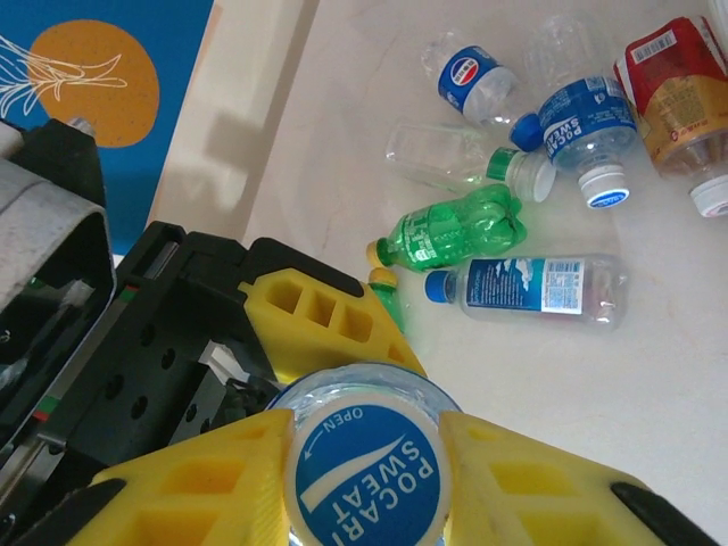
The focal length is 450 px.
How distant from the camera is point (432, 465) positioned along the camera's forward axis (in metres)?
0.081

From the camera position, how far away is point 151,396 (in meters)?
0.134

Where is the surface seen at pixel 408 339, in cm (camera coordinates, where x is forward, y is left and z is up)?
(47.0, -4.9, -7.0)

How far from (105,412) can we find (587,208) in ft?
1.222

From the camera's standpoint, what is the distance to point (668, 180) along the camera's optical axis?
0.334 metres

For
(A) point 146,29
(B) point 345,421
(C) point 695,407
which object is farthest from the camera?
(A) point 146,29

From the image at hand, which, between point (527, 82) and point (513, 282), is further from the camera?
point (527, 82)

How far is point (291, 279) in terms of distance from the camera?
0.141 metres

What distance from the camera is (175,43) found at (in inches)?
25.61

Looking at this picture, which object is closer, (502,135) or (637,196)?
(637,196)

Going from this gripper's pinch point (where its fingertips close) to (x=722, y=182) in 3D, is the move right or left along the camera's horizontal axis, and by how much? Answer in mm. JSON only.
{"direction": "right", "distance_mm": 225}

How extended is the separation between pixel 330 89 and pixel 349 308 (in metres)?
0.572

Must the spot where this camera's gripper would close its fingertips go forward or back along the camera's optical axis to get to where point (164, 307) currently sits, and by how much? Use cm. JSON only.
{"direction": "forward", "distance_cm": 3.6}

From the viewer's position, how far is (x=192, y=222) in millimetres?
741

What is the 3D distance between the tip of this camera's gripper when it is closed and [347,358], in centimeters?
4.4

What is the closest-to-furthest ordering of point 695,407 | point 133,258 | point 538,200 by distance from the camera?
point 133,258, point 695,407, point 538,200

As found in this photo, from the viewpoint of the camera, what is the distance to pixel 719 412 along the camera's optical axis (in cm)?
29.1

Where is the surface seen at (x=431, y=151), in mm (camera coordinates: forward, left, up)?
(423, -66, 115)

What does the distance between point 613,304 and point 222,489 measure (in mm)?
311

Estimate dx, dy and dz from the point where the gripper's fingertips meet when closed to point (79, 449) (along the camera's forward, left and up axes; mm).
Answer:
(16, 72, -10)

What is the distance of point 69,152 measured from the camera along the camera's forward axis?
8.2cm

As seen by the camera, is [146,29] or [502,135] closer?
[502,135]

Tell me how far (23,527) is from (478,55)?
448mm

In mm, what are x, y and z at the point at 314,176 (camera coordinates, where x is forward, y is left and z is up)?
(630, 67, 135)

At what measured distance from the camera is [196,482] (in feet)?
0.240

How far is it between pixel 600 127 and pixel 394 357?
0.893 feet

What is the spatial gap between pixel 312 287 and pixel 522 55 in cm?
40.9
